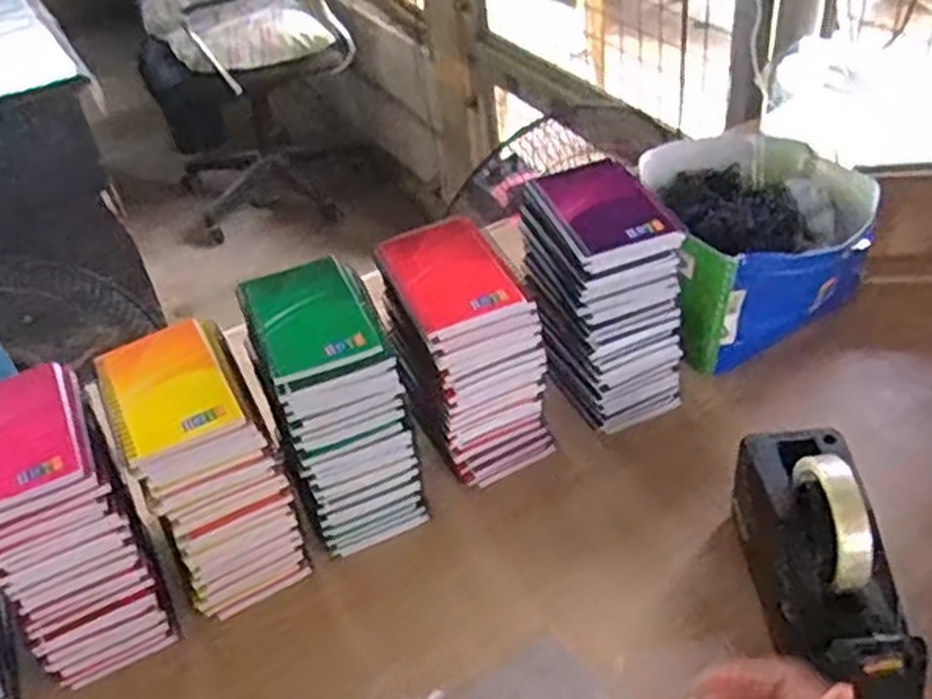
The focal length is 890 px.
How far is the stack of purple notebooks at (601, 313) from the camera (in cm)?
82.6
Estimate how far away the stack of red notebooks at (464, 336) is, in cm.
76.6
